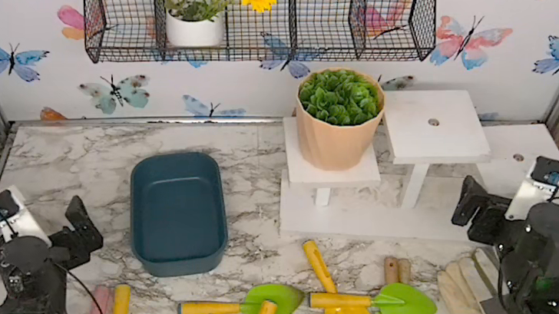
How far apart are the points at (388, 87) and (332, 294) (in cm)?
47.1
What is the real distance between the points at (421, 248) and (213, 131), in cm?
48.9
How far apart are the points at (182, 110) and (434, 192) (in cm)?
55.2
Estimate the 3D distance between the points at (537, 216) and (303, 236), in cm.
46.5
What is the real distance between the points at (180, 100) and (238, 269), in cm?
41.8
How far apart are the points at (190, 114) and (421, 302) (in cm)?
62.3
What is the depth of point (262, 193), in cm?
112.7
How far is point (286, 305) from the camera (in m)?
0.965
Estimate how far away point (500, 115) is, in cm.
125.6
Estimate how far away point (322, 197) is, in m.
1.063
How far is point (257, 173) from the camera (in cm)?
115.5
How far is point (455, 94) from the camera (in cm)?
96.3
